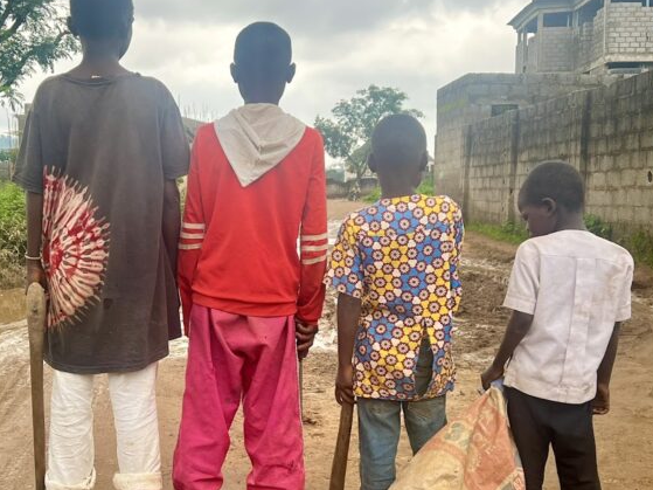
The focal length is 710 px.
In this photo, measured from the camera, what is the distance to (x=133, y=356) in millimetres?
2332

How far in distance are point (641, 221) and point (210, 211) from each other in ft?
27.3

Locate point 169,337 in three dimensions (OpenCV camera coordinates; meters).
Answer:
(-0.57, 0.33, 2.52)

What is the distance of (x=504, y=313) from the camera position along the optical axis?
750 centimetres

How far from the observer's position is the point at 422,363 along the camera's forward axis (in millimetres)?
2410

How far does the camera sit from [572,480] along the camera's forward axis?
2.38 metres

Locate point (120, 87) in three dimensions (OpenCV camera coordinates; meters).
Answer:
(-0.68, -0.52, 2.31)

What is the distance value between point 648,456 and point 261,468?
90.5 inches

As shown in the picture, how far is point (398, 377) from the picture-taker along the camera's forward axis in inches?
93.2

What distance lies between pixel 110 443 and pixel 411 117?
2.44 m

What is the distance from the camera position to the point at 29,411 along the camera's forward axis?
4084 mm

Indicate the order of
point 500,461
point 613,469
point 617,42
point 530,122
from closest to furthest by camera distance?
1. point 500,461
2. point 613,469
3. point 530,122
4. point 617,42

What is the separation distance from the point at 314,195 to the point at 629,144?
8.48 metres

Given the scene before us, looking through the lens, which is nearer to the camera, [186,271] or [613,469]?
[186,271]

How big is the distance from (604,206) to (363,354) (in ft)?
29.5

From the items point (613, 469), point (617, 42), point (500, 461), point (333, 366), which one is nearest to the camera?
point (500, 461)

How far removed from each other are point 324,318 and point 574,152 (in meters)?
6.17

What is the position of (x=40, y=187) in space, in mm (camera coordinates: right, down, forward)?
(-966, -194, 2335)

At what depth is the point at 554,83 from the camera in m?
19.5

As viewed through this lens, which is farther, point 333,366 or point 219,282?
point 333,366

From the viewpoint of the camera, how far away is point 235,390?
2388mm

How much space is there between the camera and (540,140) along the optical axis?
1305cm

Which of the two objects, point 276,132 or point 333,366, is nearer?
point 276,132
